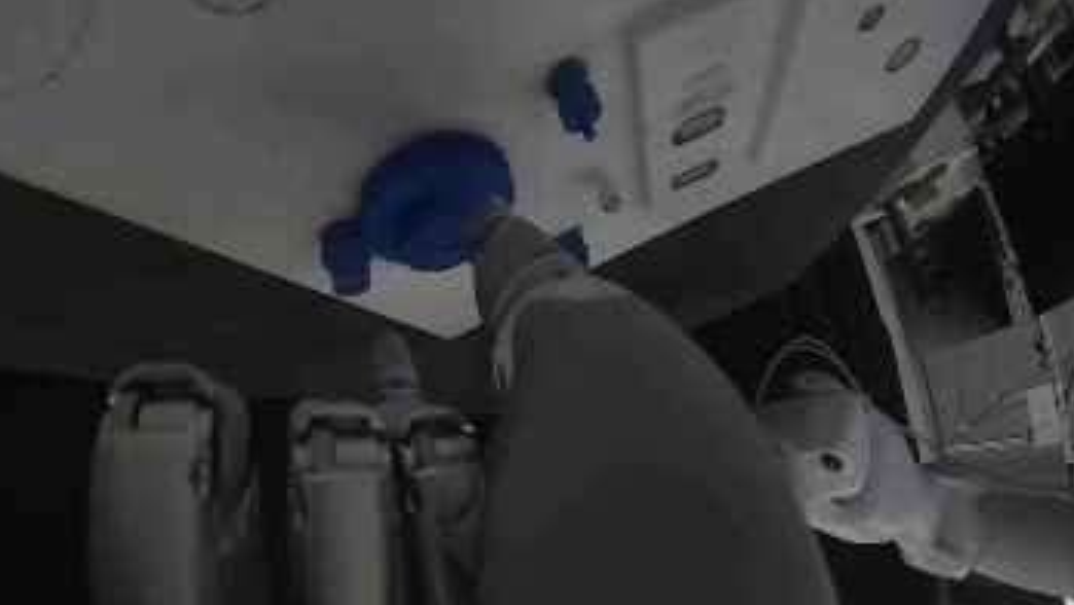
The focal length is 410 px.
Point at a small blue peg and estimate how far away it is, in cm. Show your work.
Location: (572, 94)
Edges: (561, 60), (591, 141)
Size in the image = √((591 − 561)² + (141 − 60)²) = 86 px
Actual size ≈ 2.4 cm
Distance = focal length × actual size ÷ size in the image = 410 × 2.4 ÷ 86 = 11.4 cm
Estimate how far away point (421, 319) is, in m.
0.273
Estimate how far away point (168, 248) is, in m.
0.127
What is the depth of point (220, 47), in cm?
7.6
